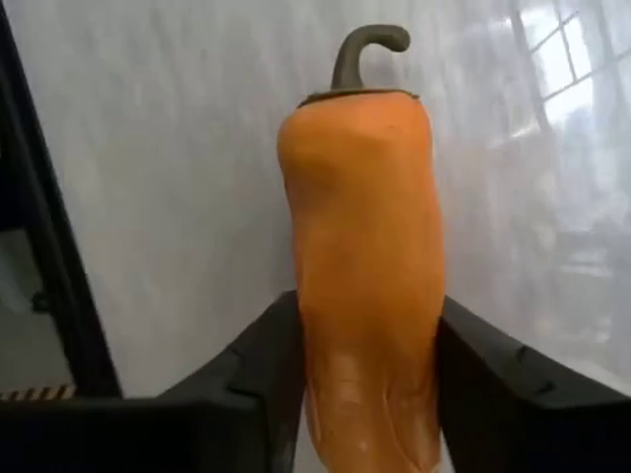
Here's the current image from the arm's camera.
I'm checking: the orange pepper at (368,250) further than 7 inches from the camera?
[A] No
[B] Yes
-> A
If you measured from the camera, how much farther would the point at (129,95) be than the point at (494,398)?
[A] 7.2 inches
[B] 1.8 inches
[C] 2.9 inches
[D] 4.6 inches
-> C
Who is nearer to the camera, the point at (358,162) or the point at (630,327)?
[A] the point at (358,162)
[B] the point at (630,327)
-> A
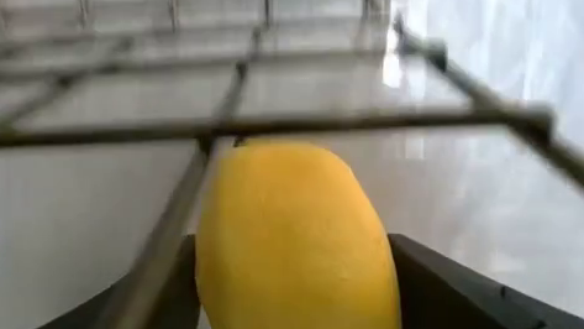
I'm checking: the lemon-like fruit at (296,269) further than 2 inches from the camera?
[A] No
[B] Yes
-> B
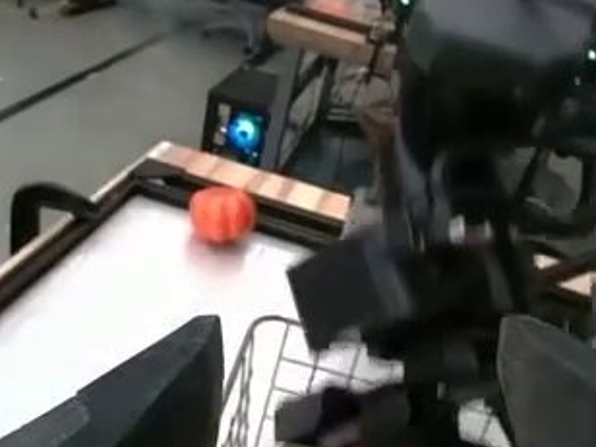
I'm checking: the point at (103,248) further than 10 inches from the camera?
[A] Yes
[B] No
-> A
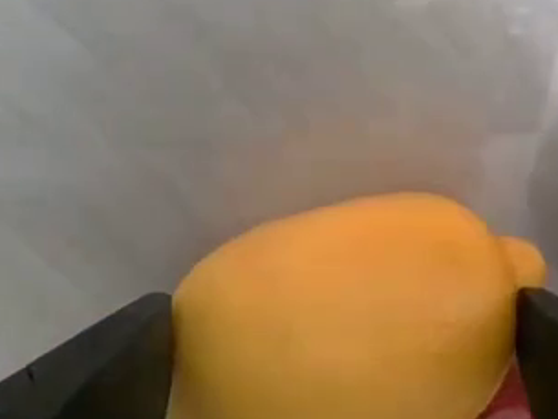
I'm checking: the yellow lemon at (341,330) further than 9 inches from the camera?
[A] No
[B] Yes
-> A
